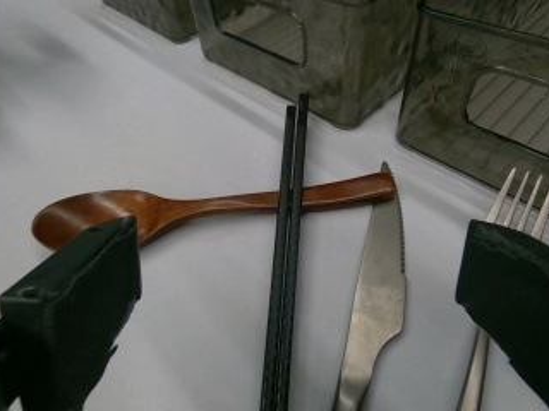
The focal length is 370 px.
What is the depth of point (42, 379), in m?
0.058
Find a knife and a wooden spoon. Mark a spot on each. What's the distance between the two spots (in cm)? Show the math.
Knife: pixel (378, 312), depth: about 15.3 cm
Wooden spoon: pixel (90, 209), depth: about 19.2 cm
Difference across the image: about 14.3 cm
Depth difference = 19.2 - 15.3 = 3.9 cm
Straight-line distance = sqrt(difference across the image^2 + depth difference^2) = sqrt(14.3^2 + 3.9^2) = 14.8 cm
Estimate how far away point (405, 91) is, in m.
0.189
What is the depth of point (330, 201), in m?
0.187
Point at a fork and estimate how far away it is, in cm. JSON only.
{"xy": [470, 389], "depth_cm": 13.3}
